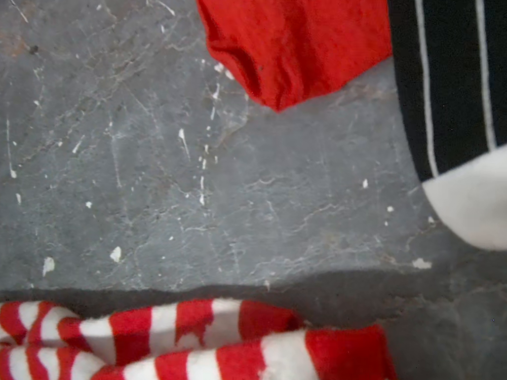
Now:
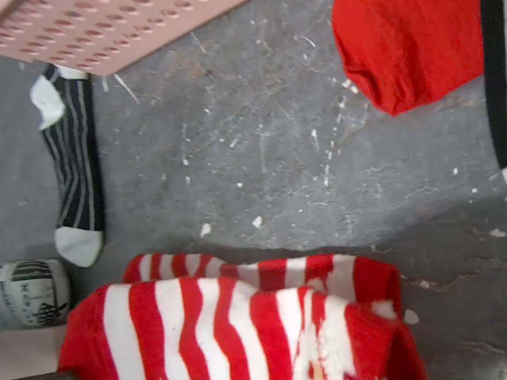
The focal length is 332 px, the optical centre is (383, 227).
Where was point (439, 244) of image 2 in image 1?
[350, 279]
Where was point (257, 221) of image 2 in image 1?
[116, 253]
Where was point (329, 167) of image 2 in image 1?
[204, 180]
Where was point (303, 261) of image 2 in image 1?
[173, 311]
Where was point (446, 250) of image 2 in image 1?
[358, 287]
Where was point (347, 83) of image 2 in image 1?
[220, 66]
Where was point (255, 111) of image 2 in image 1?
[101, 104]
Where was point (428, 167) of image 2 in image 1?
[330, 178]
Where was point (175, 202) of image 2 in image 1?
[3, 228]
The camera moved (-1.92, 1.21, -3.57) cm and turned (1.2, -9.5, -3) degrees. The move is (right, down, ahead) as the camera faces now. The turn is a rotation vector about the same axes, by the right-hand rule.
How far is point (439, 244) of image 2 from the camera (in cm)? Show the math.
Same point in image 1: (350, 279)
Lens distortion: small
Without the rotation = (350, 279) rotated by (-1.2, 9.5, 3) degrees = (402, 286)
Shift in y = 286 - 244 = 42 px
Pixels from centre = 286 - 227 = 59 px
Depth = (focal length × move down - pixels from centre × move ahead) / shift = (332 × 1.21 - 59 × (-3.57)) / 42 = (401.72 - (-210.63)) / 42 = 612.35 / 42 = 14.6 cm
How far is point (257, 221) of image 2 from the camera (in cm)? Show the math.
Same point in image 1: (116, 253)
Lens distortion: small
Without the rotation = (116, 253) rotated by (-1.2, 9.5, 3) degrees = (195, 246)
Shift in x = 195 - 257 = -62 px
Pixels from centre = 195 - 383 = -188 px
Depth = (focal length × move right - pixels from centre × move ahead) / shift = (332 × (-1.92) - (-188) × (-3.57)) / (-62) = (-637.44 - 671.16) / (-62) = -1308.6 / (-62) = 21.1 cm
